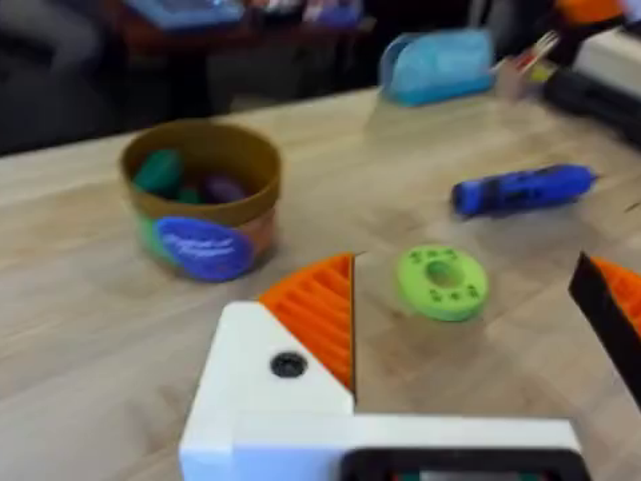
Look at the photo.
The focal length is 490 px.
Prompt: I want to know how far the spot at (637,271) is from the camera.
Response: Around 529mm

Prompt: What's the camera's distance to the spot at (496,400)?
Response: Around 394mm

Prompt: What is the distance between the camera and the spot at (369,108)?
Response: Around 767mm

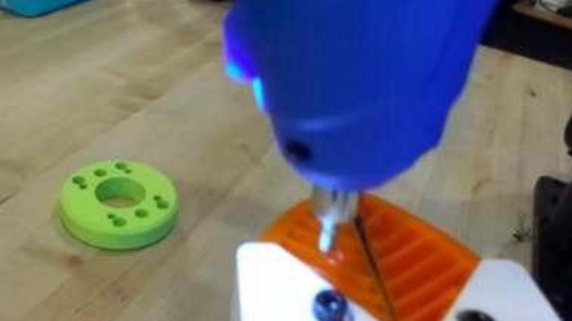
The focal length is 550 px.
Prompt: I want to know how far the spot at (154,137) is from the camera.
Response: Around 514mm

Prompt: What's the camera's distance to the spot at (510,127)?
Response: Around 688mm

Prompt: What is the distance between the camera and the spot at (46,180)?
Response: Around 429mm

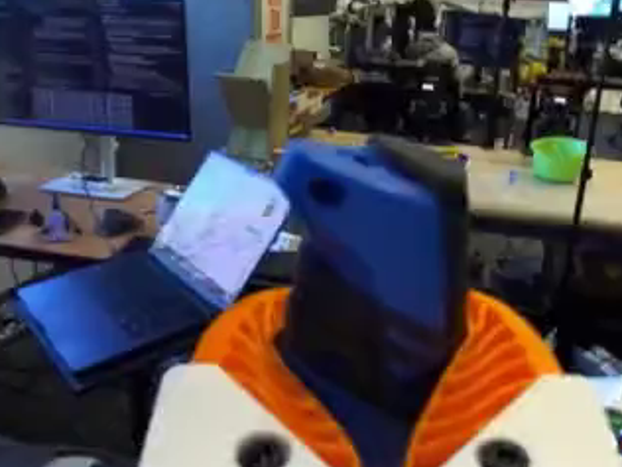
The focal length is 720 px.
Prompt: I want to know how far the spot at (44,284) is from the camera.
Response: Around 1181mm

Prompt: What's the camera's distance to the spot at (485,203)?
Response: Around 2083mm

Prompt: What is the distance between the camera and the spot at (266,75)?
Response: Around 2306mm

